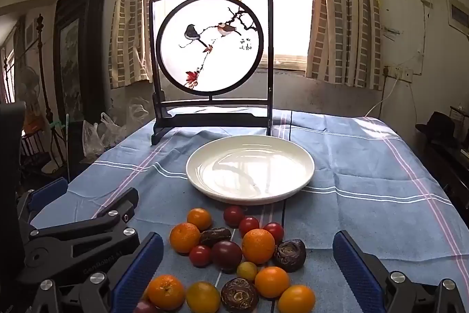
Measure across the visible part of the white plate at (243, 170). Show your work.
Physical size ≈ 24.7 cm
Opposite edges: (186, 170), (314, 170)
Apparent size = 314 - 186 = 128 px
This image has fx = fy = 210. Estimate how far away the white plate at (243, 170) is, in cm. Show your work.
Distance from the camera = focal length * physical size / apparent size = 210 * 24.7 / 128 = 40.5 cm
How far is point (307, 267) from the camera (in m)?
0.249
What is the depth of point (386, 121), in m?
1.082
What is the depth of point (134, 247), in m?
0.105
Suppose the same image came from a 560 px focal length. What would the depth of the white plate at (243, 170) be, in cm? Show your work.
Distance from the camera = focal length * physical size / apparent size = 560 * 24.7 / 128 = 108.1 cm
